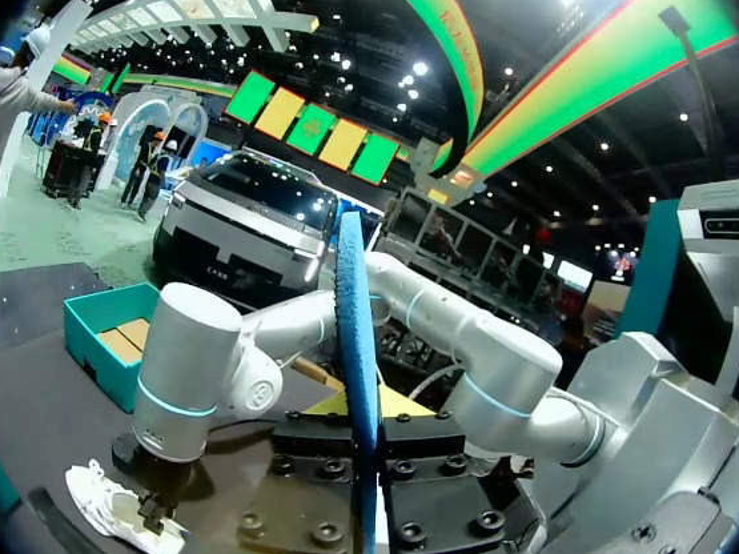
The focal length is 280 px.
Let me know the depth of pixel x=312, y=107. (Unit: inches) 235.4 inches
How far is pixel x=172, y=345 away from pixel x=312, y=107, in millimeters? 7286 millimeters
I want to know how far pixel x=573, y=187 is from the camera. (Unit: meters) 5.036 meters
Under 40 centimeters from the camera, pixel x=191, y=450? Yep
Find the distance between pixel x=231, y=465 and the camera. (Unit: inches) 18.3 inches
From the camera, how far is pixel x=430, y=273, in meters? 2.337 meters
